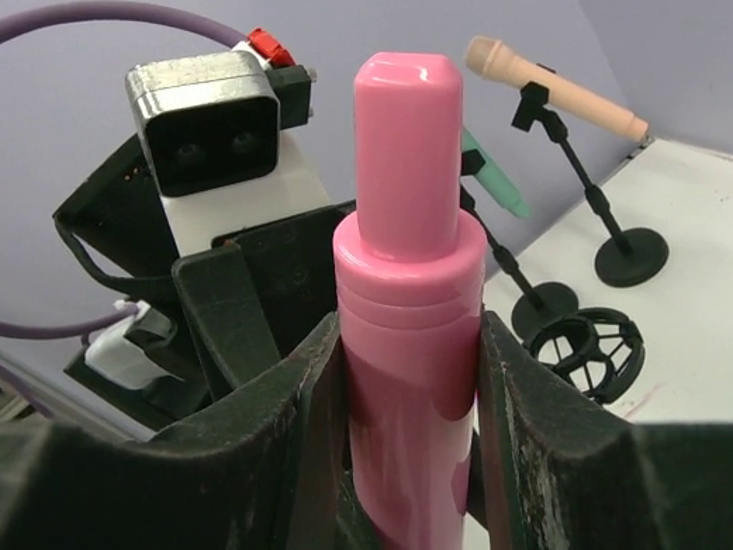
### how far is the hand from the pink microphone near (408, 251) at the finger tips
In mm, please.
51

